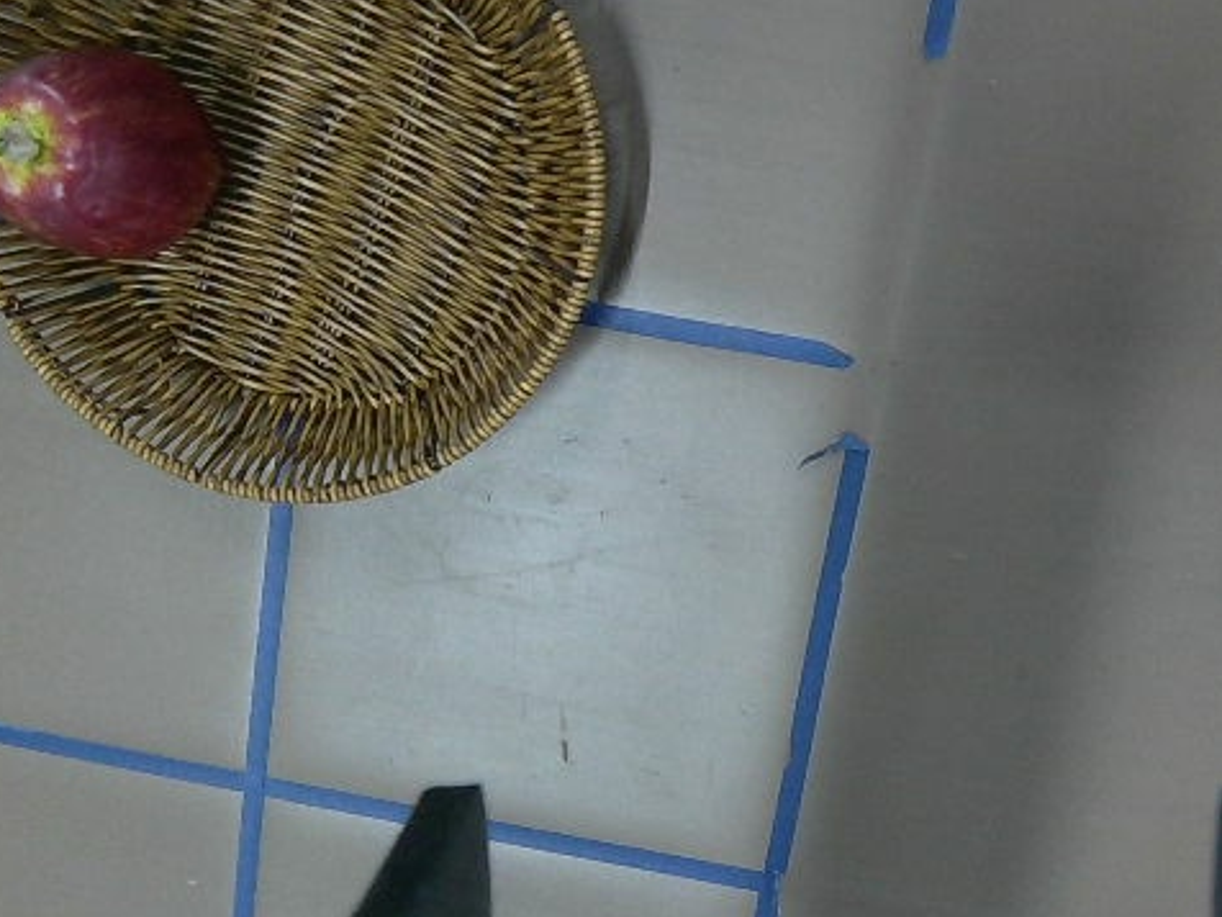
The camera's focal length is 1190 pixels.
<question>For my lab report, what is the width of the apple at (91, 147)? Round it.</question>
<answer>0.08 m</answer>
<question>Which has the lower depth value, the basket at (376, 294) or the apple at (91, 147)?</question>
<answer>the apple</answer>
